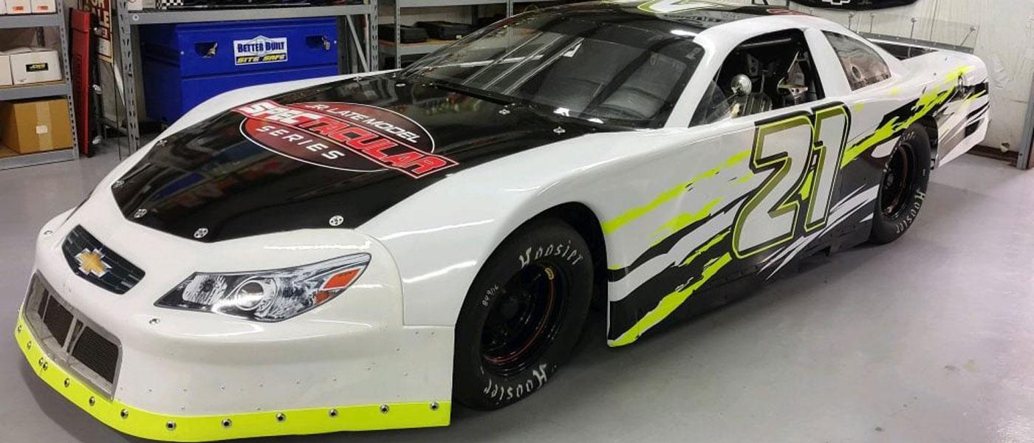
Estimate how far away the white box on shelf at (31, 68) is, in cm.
533.6
